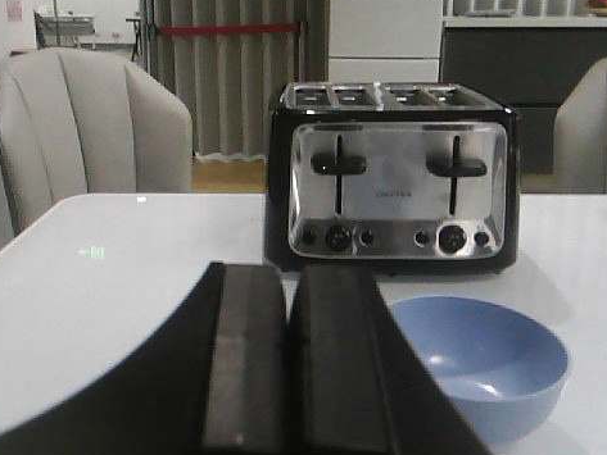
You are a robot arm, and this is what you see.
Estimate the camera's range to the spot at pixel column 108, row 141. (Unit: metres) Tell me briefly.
Depth: 1.58 metres.
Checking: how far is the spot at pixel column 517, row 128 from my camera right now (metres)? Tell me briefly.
Roughly 0.62 metres from the viewpoint.
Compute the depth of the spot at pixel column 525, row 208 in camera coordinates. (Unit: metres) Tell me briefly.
Maybe 0.89 metres.
